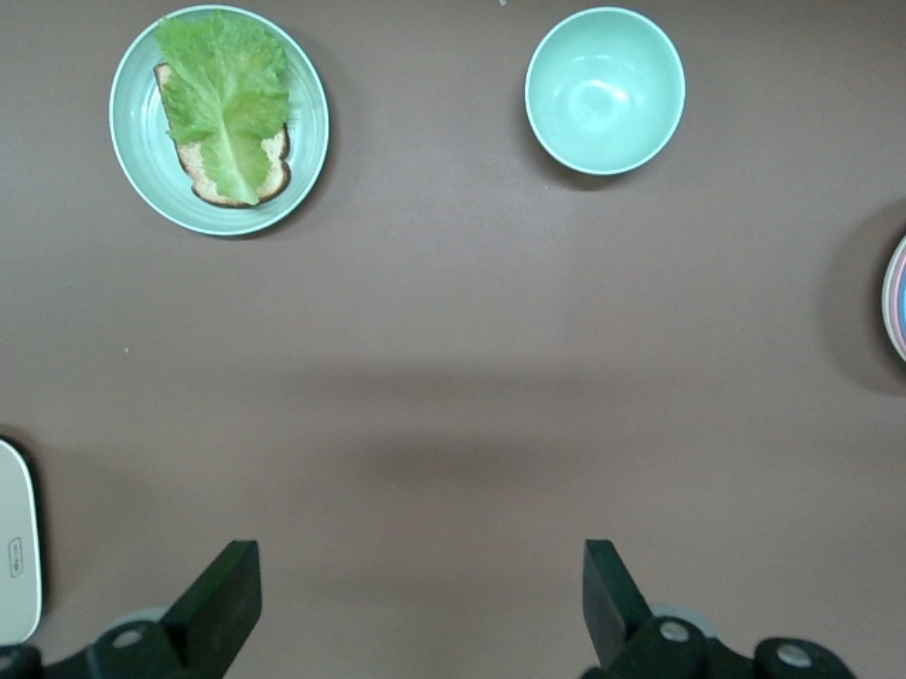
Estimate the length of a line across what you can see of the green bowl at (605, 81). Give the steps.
Actual size: about 13.3 cm
Edges: (525, 91), (684, 91)
Size in pixels = 684 - 525 = 159 px
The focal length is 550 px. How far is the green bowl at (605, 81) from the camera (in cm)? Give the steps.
Distance from the camera = focal length * actual size / size in pixels = 550 * 13.3 / 159 = 46.0 cm
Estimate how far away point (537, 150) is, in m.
0.515
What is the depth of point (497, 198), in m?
0.522
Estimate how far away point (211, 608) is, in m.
0.122
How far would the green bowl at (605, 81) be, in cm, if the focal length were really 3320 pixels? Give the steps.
Distance from the camera = focal length * actual size / size in pixels = 3320 * 13.3 / 159 = 277.7 cm
